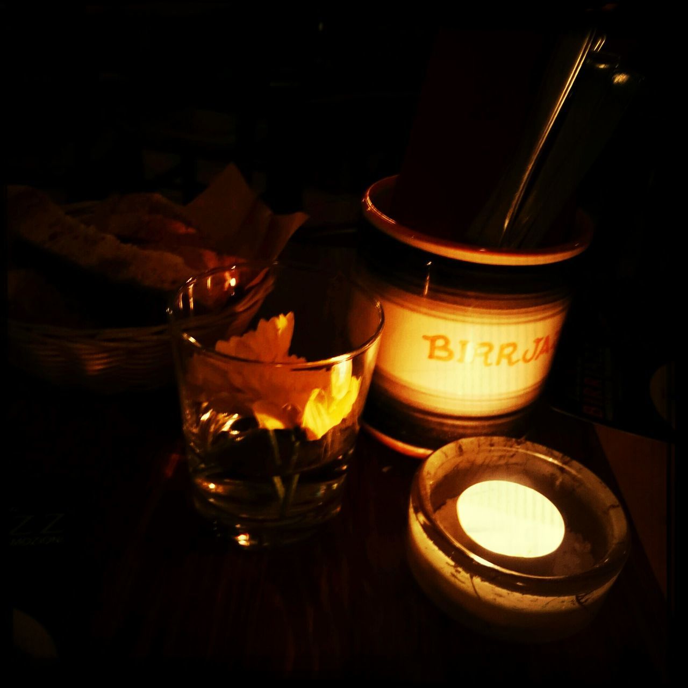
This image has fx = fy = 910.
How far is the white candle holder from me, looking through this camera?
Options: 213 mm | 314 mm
314 mm
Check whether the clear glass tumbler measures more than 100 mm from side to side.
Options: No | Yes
No
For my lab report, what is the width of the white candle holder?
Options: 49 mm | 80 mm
80 mm
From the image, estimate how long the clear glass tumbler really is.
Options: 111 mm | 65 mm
111 mm
